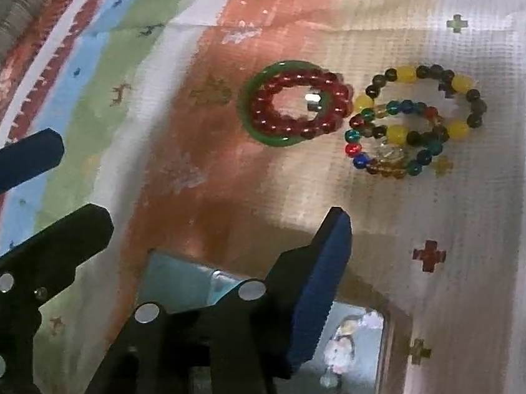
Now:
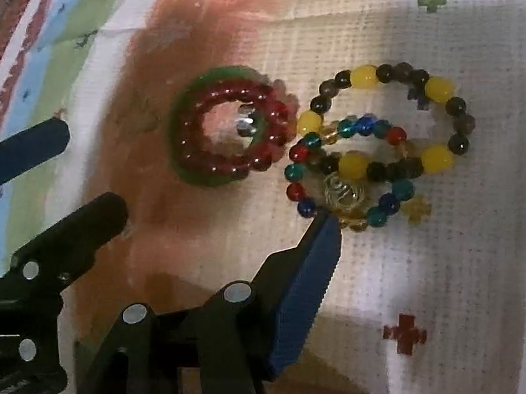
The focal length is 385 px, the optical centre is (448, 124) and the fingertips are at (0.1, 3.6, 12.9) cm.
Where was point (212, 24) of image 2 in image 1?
[279, 28]
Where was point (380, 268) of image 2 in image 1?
[414, 204]
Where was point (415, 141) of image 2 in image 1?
[443, 118]
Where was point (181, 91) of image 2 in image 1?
[253, 76]
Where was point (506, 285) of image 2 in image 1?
[507, 218]
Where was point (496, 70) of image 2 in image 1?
[502, 73]
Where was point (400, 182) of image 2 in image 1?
[433, 142]
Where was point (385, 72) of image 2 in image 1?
[422, 71]
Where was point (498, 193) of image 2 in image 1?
[501, 155]
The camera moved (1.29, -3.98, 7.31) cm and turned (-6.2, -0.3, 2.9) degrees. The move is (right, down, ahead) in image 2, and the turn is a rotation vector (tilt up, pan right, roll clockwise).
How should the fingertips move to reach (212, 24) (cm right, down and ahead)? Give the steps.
Same point in image 1: (279, 28)
Lens distortion: too large to triangulate
Depth by eye ≈ 21.8 cm
Right of the camera ≈ -15.9 cm
Down from the camera ≈ -6.7 cm
Offset = (right, down, depth) − fingertips = (-15.9, -6.7, 21.8) − (0.1, 3.6, 12.9) = (-16.0, -10.3, 8.9) cm
Is that point where the fingertips would close? no
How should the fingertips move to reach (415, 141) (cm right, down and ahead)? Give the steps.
Same point in image 1: (443, 118)
Lens distortion: small
Corrected for the turn = (443, 118) rotated by (6.2, 0.3, -2.9) degrees = (444, 76)
Shift in y = 76 − 141 = -65 px
Pixels from centre = 76 − 124 = -48 px
Depth = (focal length × move down − pixels from centre × move ahead) / shift = (385 × (-3.98) − (-48) × 7.31) / (-65) = (-1532.3 − (-350.88)) / (-65) = -1181.42 / (-65) = 18.2 cm
Right of the camera = (x − centre x) × depth / focal length = (415 − 448) × 18.2 / 385 = -1.6 cm
Down from the camera = (y − centre y) × depth / focal length = (141 − 124) × 18.2 / 385 = 0.8 cm
Offset = (right, down, depth) − fingertips = (-1.6, 0.8, 18.2) − (0.1, 3.6, 12.9) = (-1.7, -2.8, 5.3) cm
Is that point where the fingertips would close? no
